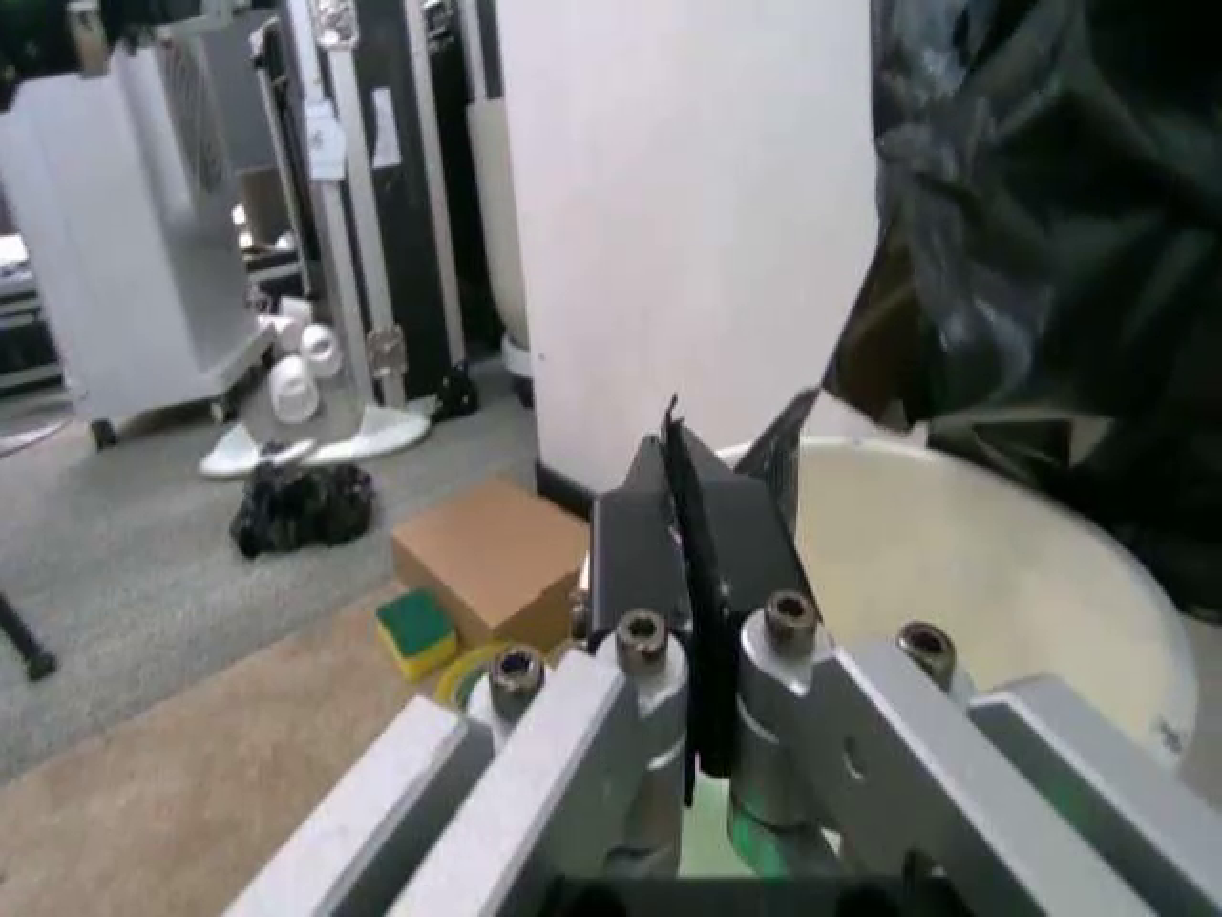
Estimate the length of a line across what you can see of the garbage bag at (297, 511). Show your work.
Physical size: about 21.6 cm
Opposite edges: (239, 511), (373, 511)
Apparent size = 373 - 239 = 134 px
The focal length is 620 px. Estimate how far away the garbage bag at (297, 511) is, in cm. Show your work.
Distance = focal length * physical size / apparent size = 620 * 21.6 / 134 = 99.9 cm
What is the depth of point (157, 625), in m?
0.861
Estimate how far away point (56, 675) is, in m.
0.795
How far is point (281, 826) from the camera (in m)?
0.578
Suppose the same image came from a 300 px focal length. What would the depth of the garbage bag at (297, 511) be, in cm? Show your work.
Distance = focal length * physical size / apparent size = 300 * 21.6 / 134 = 48.4 cm
